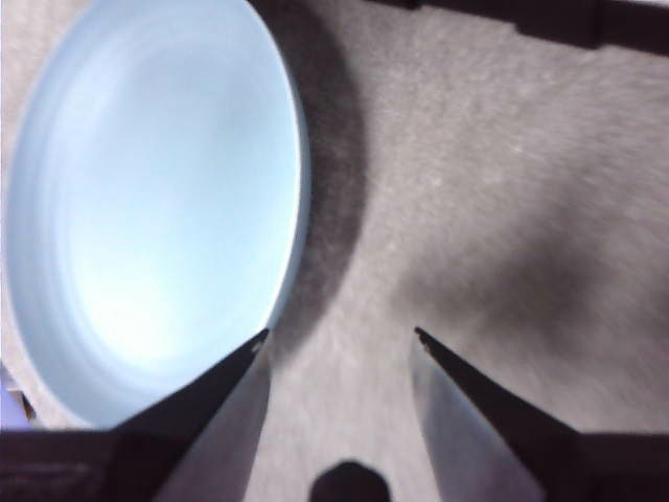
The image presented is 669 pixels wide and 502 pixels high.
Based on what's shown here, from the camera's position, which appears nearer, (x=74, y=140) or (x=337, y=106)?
(x=337, y=106)

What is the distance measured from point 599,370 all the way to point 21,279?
263 mm

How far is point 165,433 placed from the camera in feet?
0.25

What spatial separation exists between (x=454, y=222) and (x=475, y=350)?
4.1 centimetres

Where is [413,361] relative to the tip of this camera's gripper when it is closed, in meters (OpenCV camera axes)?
(0.018, 0.001, 0.004)

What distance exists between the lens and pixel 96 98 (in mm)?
255

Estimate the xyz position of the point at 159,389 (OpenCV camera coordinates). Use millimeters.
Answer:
(-79, 60, 203)

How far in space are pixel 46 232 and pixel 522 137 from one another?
0.24 meters

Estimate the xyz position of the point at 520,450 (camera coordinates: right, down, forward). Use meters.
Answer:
(0.027, 0.031, 0.072)

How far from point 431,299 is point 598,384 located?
0.05 meters

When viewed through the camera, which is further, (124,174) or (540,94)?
(124,174)

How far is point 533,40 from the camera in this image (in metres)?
0.14

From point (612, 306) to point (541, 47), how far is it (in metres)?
0.08

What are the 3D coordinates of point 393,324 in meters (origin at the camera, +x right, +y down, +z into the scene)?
(0.017, 0.026, 0.162)

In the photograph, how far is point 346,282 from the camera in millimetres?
173

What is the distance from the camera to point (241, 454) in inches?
4.03

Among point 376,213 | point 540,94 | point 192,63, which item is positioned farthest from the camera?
point 192,63

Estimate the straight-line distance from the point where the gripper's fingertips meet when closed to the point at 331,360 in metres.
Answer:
0.05

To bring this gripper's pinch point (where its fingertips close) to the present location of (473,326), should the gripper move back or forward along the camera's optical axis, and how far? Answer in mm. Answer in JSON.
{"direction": "forward", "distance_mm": 25}

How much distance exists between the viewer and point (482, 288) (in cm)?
14.8

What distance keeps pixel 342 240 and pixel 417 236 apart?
1.18 inches

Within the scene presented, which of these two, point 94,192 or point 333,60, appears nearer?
point 333,60

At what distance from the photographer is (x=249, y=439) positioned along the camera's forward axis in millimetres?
107

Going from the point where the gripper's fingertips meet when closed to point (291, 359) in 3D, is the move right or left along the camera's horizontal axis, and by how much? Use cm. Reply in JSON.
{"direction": "left", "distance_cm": 2.1}

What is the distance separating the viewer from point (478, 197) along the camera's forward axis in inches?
5.91

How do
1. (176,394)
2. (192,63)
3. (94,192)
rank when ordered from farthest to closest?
(94,192) > (192,63) > (176,394)

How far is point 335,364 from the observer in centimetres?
17.4
